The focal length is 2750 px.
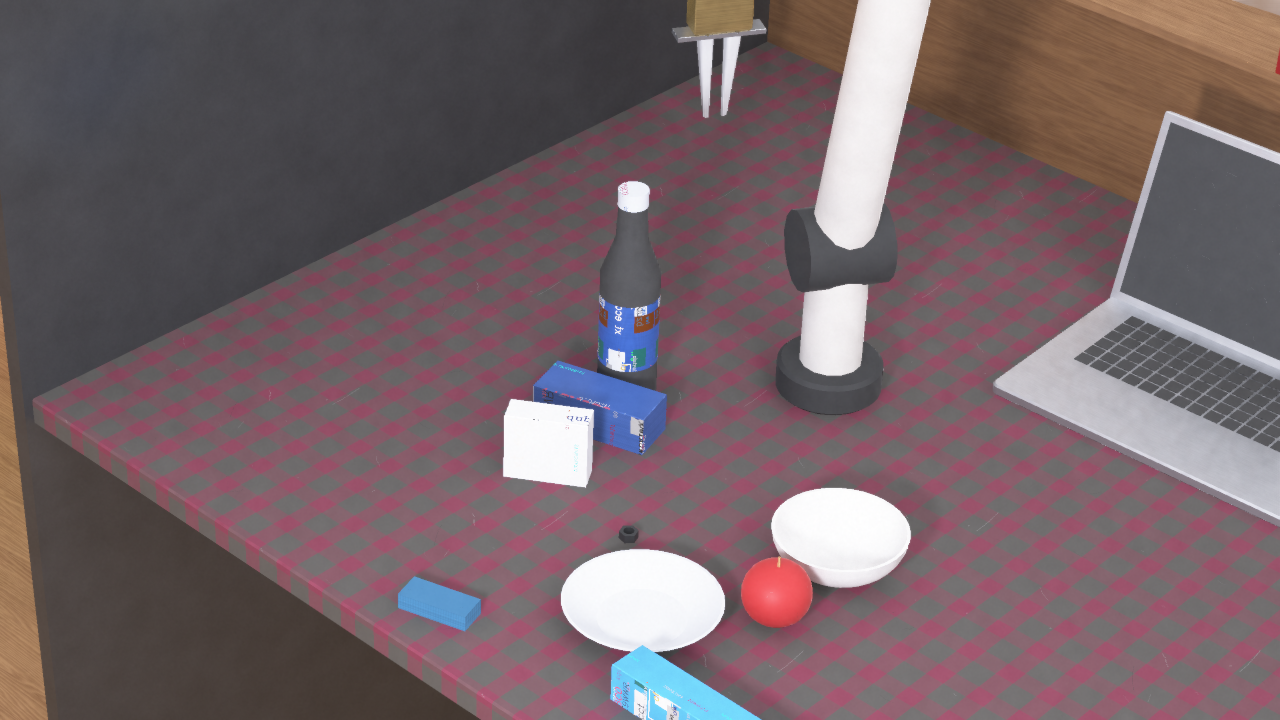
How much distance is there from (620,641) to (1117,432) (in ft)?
1.934

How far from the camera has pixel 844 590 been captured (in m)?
2.500

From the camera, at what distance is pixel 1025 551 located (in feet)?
8.391

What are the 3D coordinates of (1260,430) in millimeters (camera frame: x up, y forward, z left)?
(-70, 2715, -613)

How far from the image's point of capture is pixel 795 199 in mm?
3086

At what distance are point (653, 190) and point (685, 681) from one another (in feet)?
2.942

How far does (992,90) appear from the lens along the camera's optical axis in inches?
125.47

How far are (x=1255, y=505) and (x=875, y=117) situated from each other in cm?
52.5

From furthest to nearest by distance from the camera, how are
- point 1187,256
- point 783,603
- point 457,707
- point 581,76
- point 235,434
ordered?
1. point 457,707
2. point 581,76
3. point 1187,256
4. point 235,434
5. point 783,603

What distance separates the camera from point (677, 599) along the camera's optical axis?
2474mm

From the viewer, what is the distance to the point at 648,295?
267.1 cm

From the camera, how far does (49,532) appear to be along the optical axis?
280.5cm

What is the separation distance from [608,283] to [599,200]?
416 millimetres

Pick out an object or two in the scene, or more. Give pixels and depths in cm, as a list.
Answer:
- nut (628,534): 254.5 cm
- block (439,603): 243.9 cm

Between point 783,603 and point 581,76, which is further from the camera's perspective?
point 581,76

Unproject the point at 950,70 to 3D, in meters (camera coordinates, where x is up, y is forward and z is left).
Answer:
(0.339, 3.219, -0.364)

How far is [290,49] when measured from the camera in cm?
278.4

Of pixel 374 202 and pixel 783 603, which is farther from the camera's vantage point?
pixel 374 202
